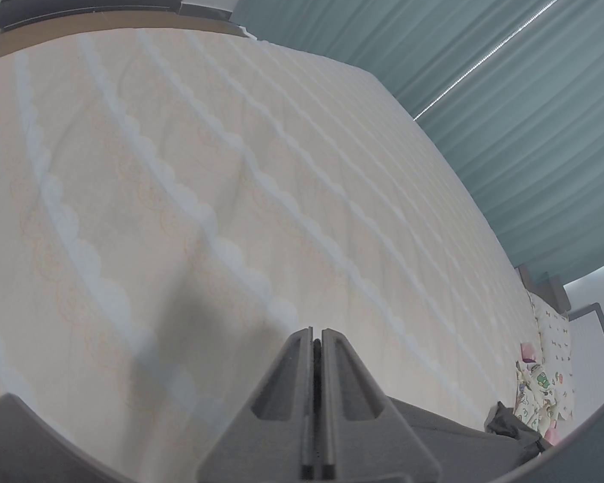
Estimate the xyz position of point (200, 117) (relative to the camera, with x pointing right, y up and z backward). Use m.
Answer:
(-0.101, 0.117, -0.186)

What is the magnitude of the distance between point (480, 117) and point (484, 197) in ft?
1.66

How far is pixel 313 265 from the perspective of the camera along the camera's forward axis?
18.8 centimetres

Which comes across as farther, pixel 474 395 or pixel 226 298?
pixel 474 395

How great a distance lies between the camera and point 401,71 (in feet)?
3.35

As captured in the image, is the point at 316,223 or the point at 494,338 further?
the point at 494,338

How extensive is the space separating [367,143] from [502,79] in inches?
48.03

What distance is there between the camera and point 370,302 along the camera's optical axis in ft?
0.68

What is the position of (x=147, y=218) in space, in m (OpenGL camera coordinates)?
(-0.100, 0.013, -0.128)

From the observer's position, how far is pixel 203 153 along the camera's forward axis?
0.568 feet

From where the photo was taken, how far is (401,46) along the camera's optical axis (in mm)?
935

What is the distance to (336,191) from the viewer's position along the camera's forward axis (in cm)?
25.3

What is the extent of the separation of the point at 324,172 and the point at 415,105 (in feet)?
4.19

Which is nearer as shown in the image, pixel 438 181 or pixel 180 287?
pixel 180 287

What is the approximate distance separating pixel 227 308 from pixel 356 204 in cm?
19.1

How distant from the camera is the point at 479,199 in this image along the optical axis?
116.8 cm

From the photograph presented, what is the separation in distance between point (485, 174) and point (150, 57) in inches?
62.66

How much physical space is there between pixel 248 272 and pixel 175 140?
0.13 metres

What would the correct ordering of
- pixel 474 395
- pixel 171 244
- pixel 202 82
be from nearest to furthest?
pixel 171 244 → pixel 202 82 → pixel 474 395

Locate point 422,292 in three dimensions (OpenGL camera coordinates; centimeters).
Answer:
(15.7, -7.0, -26.8)

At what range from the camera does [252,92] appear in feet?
0.82

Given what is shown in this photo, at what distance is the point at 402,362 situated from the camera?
19.8 centimetres

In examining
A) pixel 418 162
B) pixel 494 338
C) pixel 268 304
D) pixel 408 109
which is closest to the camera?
pixel 268 304
